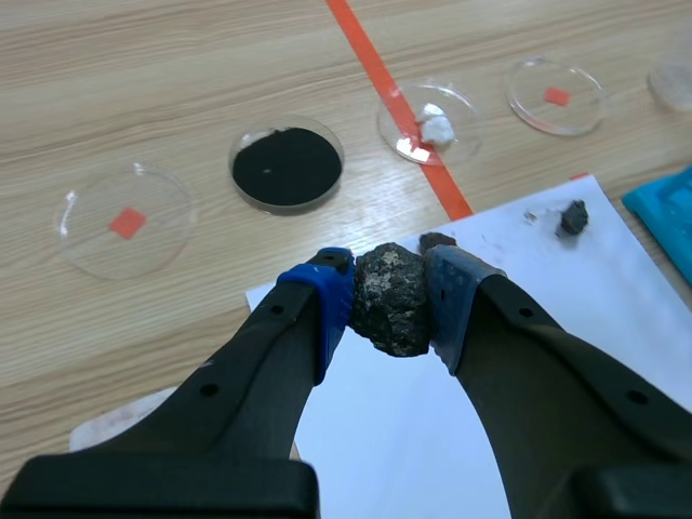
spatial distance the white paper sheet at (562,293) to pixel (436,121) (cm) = 16.3
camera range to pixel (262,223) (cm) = 30.3
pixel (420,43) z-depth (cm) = 40.0
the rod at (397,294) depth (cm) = Rod not found
